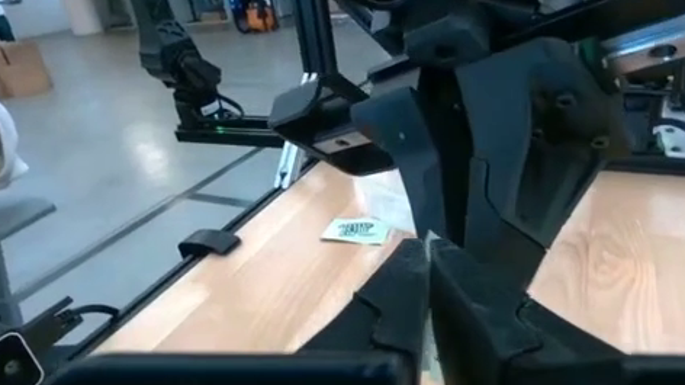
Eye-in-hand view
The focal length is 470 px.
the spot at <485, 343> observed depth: 0.07 m.
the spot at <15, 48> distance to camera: 4.56 m.
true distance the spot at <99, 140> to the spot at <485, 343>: 4.01 m.
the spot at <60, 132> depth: 3.88 m.
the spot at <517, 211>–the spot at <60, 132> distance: 4.42 m.
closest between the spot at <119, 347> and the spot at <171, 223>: The spot at <119, 347>.
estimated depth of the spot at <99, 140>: 3.62 m.
